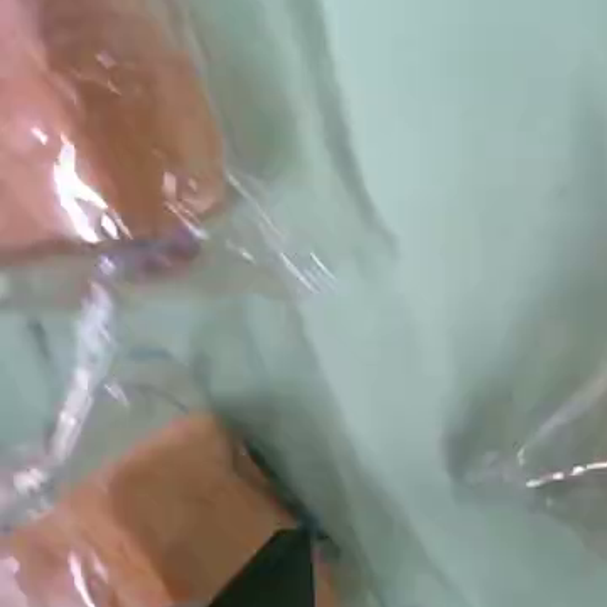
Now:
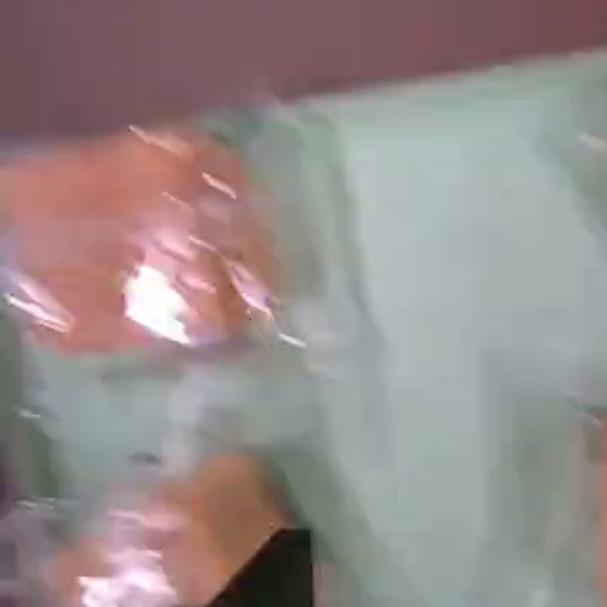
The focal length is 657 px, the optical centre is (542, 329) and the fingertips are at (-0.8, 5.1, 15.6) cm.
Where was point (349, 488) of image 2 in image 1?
[348, 441]
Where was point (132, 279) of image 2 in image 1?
out of view
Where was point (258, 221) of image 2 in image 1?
[166, 42]
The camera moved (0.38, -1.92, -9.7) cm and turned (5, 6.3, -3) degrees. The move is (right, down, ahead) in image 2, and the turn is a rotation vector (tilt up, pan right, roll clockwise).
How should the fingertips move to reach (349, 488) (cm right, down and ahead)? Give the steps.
Same point in image 1: (348, 441)
Lens distortion: small
Corrected for the turn = (348, 441) rotated by (-5, -6.3, 3) degrees = (254, 494)
Disparity in x = 254 - 349 = -95 px
Pixels from centre = 254 - 542 = -288 px
Depth = (focal length * move right - pixels from centre * move ahead) / disparity = (657 * 0.38 - (-288) * (-9.7)) / (-95) = (249.66 - 2793.6) / (-95) = -2543.94 / (-95) = 26.8 cm
Right of the camera = (x - centre x) * depth / focal length = (349 - 542) * 26.8 / 657 = -7.9 cm
Down from the camera = (y - centre y) * depth / focal length = (488 - 329) * 26.8 / 657 = 6.5 cm
From the fingertips = (right, down, depth) - fingertips = (-7.9, 6.5, 26.8) - (-0.8, 5.1, 15.6) = (-7.1, 1.4, 11.2) cm
Between the fingers? no
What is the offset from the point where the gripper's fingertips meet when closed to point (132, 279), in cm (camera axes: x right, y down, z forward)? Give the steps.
Same point in image 1: out of view, so can't triangulate
Depth ≈ 22.5 cm
Right of the camera ≈ -14.2 cm
Down from the camera ≈ -1.8 cm
From the fingertips = (right, down, depth) - fingertips = (-14.2, -1.8, 22.5) - (-0.8, 5.1, 15.6) = (-13.4, -6.9, 6.9) cm
Between the fingers? no
